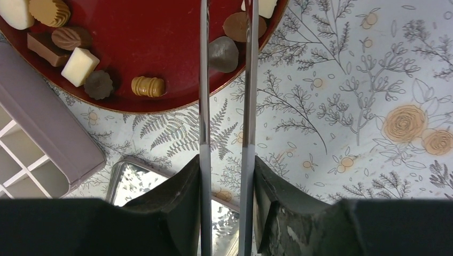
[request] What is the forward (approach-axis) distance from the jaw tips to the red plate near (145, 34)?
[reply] 5.5 inches
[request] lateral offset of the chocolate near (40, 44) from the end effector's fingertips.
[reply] 7.3 inches left
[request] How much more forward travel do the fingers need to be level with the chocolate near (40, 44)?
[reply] 5.1 inches
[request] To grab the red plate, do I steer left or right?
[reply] left
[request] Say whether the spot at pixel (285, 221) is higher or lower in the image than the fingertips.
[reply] lower
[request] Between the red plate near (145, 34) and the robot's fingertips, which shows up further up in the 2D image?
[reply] the red plate near (145, 34)
